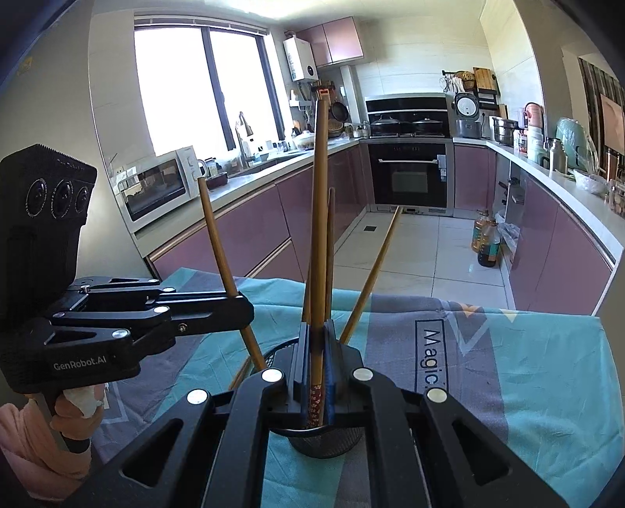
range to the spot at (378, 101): 195 centimetres
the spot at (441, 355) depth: 23 centimetres
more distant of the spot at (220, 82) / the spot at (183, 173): The spot at (220, 82)
